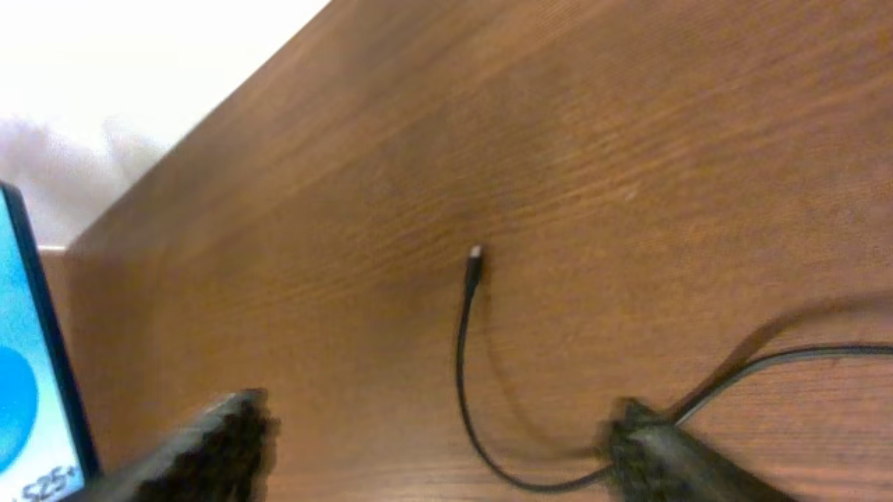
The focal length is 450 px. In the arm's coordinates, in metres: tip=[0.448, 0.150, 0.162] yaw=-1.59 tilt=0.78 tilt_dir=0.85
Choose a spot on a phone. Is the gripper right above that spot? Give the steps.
Phone: pixel (48, 453)
Going straight down, the gripper lands at: (647, 331)
Offset right in the image ≈ -0.164 m
Offset up in the image ≈ -0.039 m
Image right, in the arm's axes = (cos(yaw), sin(yaw)) = (cos(-1.59), sin(-1.59)) = (-0.019, -1.000)
Image up, in the arm's axes = (-sin(yaw), cos(yaw)) = (1.000, -0.019)
Move = offset right × image right + offset up × image up = -0.164 × (-0.019, -1.000) + (-0.039) × (1.000, -0.019) = (-0.036, 0.165) m
New position = tip + move = (0.448, 0.150) + (-0.036, 0.165) = (0.412, 0.315) m
Distance to move = √((-0.036)² + 0.165²) = 0.169 m
Lined up (within 0.02 m)? 0.169 ≥ 0.02, so no
